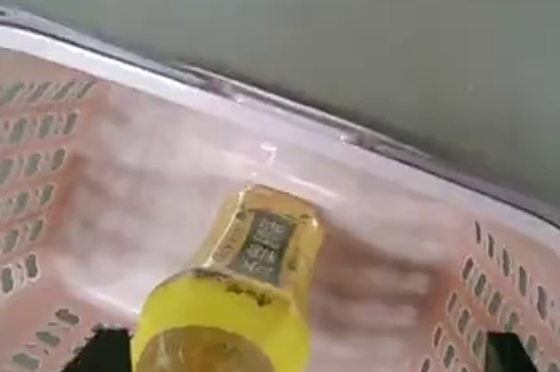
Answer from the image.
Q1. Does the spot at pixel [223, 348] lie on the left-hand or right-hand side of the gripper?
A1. left

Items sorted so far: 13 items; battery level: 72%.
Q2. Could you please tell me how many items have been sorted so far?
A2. 13 items

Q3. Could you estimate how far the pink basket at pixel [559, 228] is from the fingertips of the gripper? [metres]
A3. 0.100

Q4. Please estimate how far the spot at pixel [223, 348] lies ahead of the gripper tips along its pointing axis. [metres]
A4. 0.041

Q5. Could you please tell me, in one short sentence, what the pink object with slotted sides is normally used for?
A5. It is normally used for holding or storing items.

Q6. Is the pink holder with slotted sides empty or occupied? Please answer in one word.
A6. Occupied

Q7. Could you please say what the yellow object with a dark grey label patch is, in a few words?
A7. A packaged product, possibly a bottle

